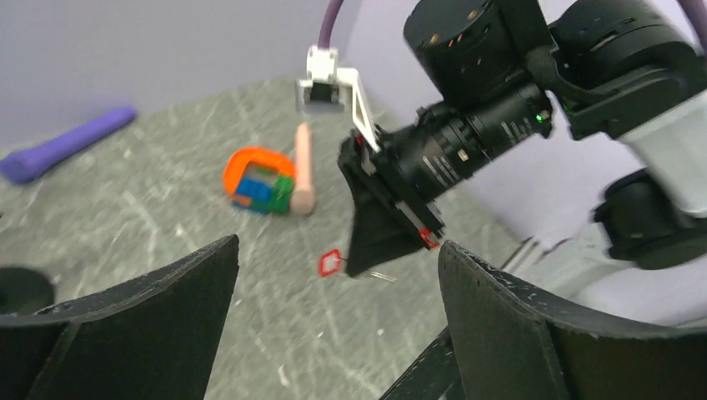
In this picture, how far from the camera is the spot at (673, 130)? approx. 0.243 m
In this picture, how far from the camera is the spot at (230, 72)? approx. 0.818 m
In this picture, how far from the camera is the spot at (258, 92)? approx. 0.874 m
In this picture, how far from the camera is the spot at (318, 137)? approx. 0.847 m
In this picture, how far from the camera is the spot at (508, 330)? approx. 0.081 m
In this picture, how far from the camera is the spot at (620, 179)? approx. 0.404 m
